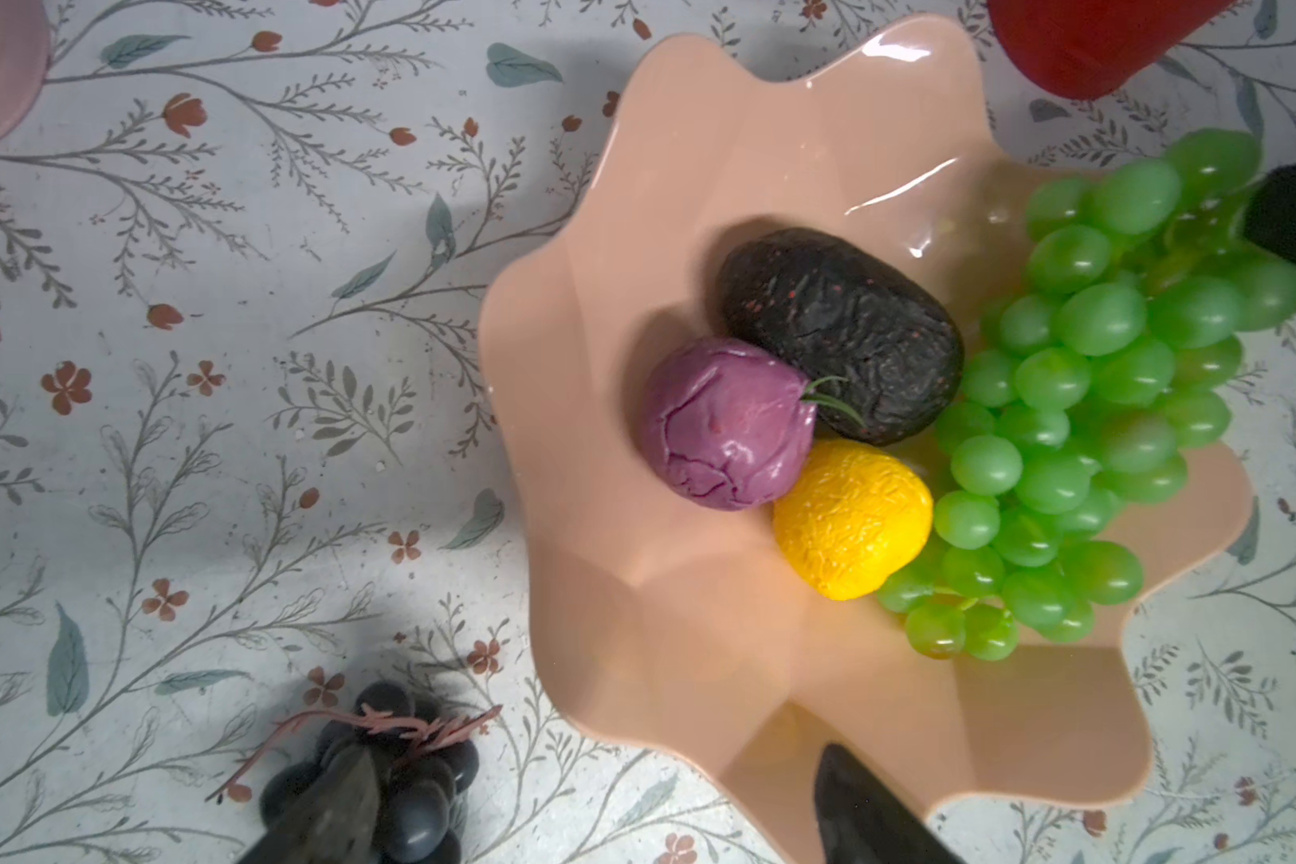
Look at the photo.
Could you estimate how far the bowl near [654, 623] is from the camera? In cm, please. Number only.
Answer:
18.3
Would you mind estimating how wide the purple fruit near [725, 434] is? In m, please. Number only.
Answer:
0.056
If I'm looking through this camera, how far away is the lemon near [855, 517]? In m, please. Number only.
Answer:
0.174
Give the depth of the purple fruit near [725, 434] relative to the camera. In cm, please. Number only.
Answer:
16.4
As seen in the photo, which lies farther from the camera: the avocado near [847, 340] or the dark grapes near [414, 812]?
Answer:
avocado
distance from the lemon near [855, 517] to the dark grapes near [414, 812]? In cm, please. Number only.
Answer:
15.4
